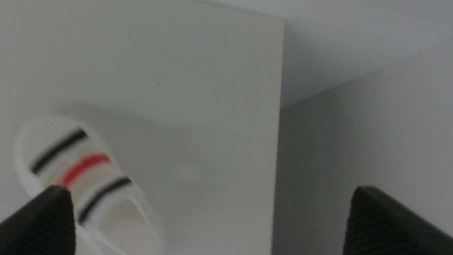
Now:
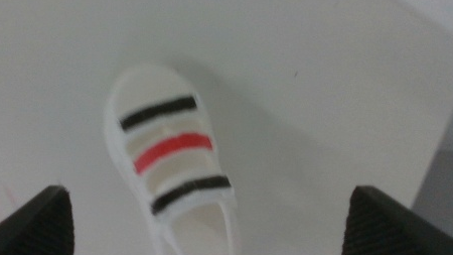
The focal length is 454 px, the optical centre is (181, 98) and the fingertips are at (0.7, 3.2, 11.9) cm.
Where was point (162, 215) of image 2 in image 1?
[88, 223]
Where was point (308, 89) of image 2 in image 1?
[171, 90]
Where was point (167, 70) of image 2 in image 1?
[55, 116]
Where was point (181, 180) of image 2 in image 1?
[93, 193]
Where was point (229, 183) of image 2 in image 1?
[129, 180]
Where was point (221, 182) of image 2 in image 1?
[123, 181]
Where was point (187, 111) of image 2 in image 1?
[81, 141]
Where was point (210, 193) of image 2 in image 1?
[118, 192]
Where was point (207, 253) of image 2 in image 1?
[136, 239]
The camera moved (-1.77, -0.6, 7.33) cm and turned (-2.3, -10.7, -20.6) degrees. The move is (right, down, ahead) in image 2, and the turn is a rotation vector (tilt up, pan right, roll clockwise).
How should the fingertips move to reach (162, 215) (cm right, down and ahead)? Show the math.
Same point in image 1: (88, 223)
Lens distortion: small
With the camera's turn undone = (88, 223) rotated by (2.3, 10.7, 20.6) degrees = (140, 176)
Parallax in y = 176 - 215 = -39 px
Pixels from centre = 176 - 98 = 78 px
Depth = (focal length * move down - pixels from centre * move ahead) / parallax = (454 * (-0.6) - 78 * 7.33) / (-39) = (-272.4 - 571.74) / (-39) = -844.14 / (-39) = 21.6 cm
Right of the camera = (x - centre x) * depth / focal length = (162 - 181) * 21.6 / 454 = -0.9 cm
Down from the camera = (y - centre y) * depth / focal length = (215 - 98) * 21.6 / 454 = 5.6 cm
Offset = (right, down, depth) - fingertips = (-0.9, 5.6, 21.6) - (0.7, 3.2, 11.9) = (-1.6, 2.4, 9.7) cm
Is that point where the fingertips would close? no
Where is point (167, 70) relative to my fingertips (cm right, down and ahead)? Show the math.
Same point in image 1: (55, 116)
Lens distortion: small
With the camera's turn undone = (55, 116) rotated by (2.3, 10.7, 20.6) degrees = (146, 69)
Parallax in x = 146 - 167 = -21 px
Pixels from centre = 146 - 181 = -35 px
Depth = (focal length * move right - pixels from centre * move ahead) / parallax = (454 * (-1.77) - (-35) * 7.33) / (-21) = (-803.58 - (-256.55)) / (-21) = -547.03 / (-21) = 26.0 cm
Right of the camera = (x - centre x) * depth / focal length = (167 - 181) * 26.0 / 454 = -0.8 cm
Down from the camera = (y - centre y) * depth / focal length = (70 - 98) * 26.0 / 454 = -1.6 cm
Offset = (right, down, depth) - fingertips = (-0.8, -1.6, 26.0) - (0.7, 3.2, 11.9) = (-1.5, -4.8, 14.1) cm
Is that point where the fingertips would close? no
